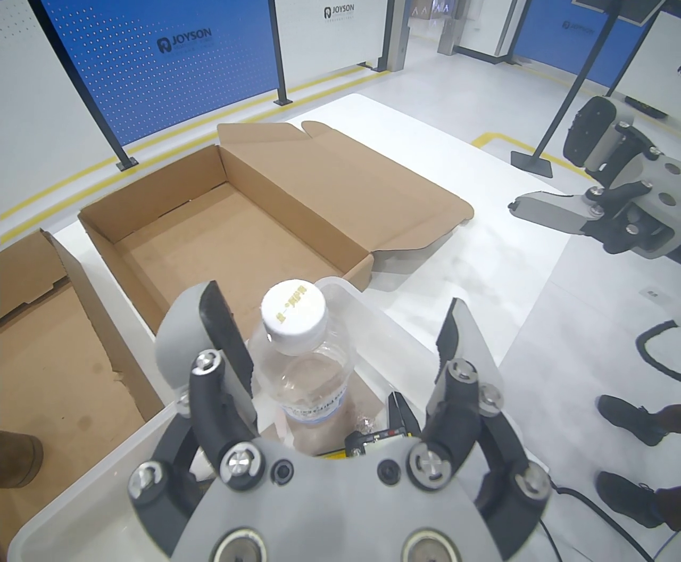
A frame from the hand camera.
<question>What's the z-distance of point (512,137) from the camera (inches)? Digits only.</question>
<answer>81.5</answer>
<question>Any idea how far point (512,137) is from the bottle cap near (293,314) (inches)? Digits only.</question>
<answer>110.9</answer>
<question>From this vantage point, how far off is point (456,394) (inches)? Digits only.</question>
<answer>3.1</answer>
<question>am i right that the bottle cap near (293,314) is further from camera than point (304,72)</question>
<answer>no</answer>
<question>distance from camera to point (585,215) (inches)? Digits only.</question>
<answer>6.2</answer>
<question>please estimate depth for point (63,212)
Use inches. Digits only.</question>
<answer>61.1</answer>
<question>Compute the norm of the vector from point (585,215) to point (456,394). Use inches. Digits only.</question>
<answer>6.7</answer>
